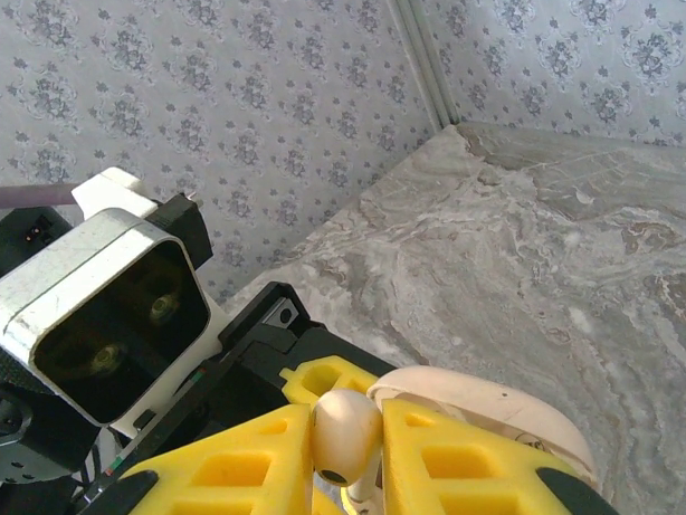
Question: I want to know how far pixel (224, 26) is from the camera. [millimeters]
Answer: roughly 615 mm

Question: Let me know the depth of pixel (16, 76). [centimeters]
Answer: roughly 52.3 cm

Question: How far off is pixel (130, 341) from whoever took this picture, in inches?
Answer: roughly 4.3 in

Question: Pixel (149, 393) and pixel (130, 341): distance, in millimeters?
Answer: roughly 40 mm

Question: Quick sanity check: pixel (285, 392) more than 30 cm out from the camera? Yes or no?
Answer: no

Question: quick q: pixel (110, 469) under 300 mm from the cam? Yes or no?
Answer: yes

